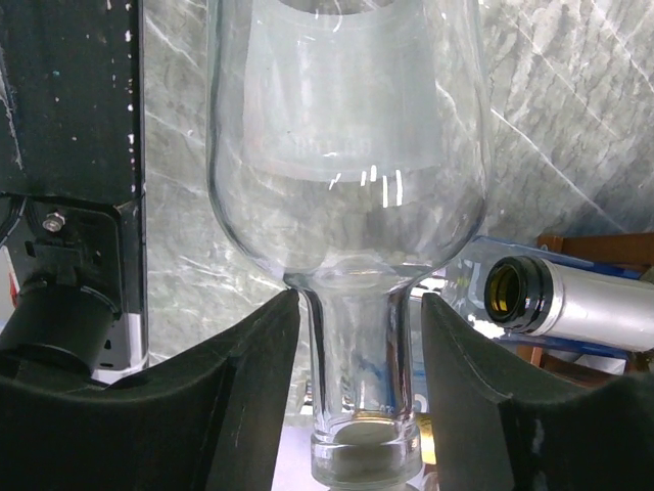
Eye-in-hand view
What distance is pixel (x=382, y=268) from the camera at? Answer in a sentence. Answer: From the viewpoint of this photo, pixel (x=382, y=268) is 0.143 metres away.
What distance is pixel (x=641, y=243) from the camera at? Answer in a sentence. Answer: From the viewpoint of this photo, pixel (x=641, y=243) is 0.258 metres away.
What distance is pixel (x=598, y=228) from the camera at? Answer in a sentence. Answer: From the viewpoint of this photo, pixel (x=598, y=228) is 0.339 metres away.
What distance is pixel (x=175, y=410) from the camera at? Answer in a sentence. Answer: From the viewpoint of this photo, pixel (x=175, y=410) is 0.060 metres away.
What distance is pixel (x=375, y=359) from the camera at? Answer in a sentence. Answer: From the viewpoint of this photo, pixel (x=375, y=359) is 0.139 metres away.
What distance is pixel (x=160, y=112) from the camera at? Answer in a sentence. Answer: From the viewpoint of this photo, pixel (x=160, y=112) is 0.266 metres away.
